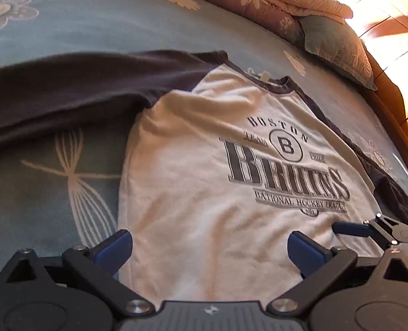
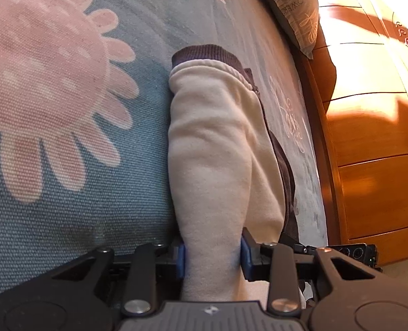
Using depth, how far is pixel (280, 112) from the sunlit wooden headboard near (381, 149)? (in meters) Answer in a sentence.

Taking depth into account, pixel (280, 112) and the sunlit wooden headboard near (381, 149) are 0.570 m apart.

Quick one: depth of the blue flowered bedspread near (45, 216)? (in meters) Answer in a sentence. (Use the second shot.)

The range from the camera to the blue flowered bedspread near (45, 216) is 0.085 m.

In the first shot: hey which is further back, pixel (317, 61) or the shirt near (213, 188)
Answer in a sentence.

Between the shirt near (213, 188) and pixel (317, 61), the one that lies farther from the camera is pixel (317, 61).

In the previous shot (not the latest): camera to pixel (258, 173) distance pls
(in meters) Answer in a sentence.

Seen from the camera, pixel (258, 173) lies at a depth of 0.290 m.

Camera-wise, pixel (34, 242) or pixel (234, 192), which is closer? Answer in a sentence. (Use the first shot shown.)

Out of pixel (34, 242) and pixel (234, 192), closest to the camera is pixel (34, 242).

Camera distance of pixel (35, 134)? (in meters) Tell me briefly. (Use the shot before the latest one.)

Along the camera's viewing axis, pixel (35, 134) is 0.167 m out.

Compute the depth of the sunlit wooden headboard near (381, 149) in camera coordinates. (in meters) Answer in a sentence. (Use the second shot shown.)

Relative to the camera, the sunlit wooden headboard near (381, 149) sits at a depth of 0.751 m.

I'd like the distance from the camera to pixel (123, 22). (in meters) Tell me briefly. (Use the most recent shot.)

Pixel (123, 22) sits 0.145 m from the camera.

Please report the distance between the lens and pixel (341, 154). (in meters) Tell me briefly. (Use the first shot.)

The depth of pixel (341, 154) is 0.418 m.

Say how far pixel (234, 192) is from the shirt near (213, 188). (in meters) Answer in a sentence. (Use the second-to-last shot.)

The vector from pixel (234, 192) to the shirt near (213, 188) has a length of 0.024 m.

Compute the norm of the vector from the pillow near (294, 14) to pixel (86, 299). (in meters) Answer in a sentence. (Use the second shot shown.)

The direct distance between the pillow near (294, 14) and pixel (86, 299) works out to 0.955 m.

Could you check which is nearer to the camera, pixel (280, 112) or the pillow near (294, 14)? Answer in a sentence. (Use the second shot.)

From the camera's viewpoint, the closer of pixel (280, 112) and the pillow near (294, 14) is pixel (280, 112).

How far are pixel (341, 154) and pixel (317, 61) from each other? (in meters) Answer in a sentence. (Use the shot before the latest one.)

A straight line from pixel (341, 154) to pixel (317, 61) would be 0.634 m long.

